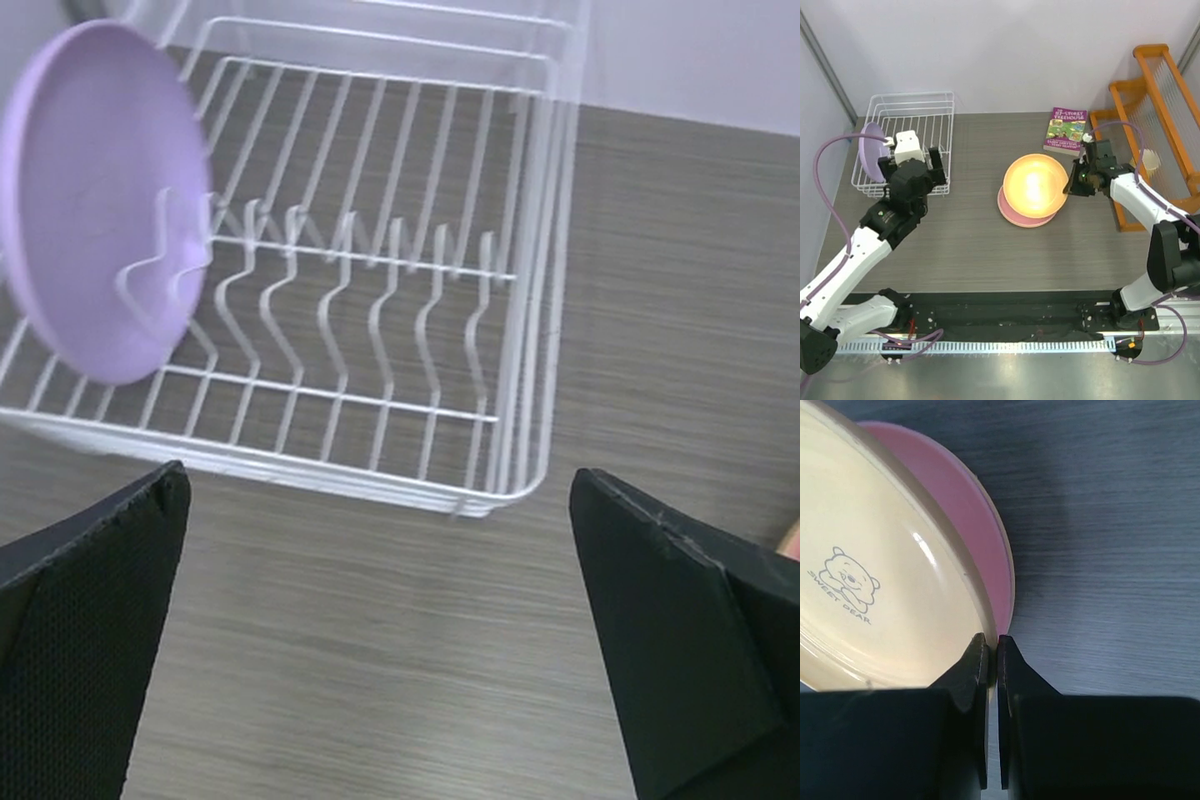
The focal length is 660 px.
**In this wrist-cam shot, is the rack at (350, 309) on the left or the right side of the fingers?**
left

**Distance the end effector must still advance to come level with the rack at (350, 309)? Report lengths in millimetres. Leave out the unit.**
271

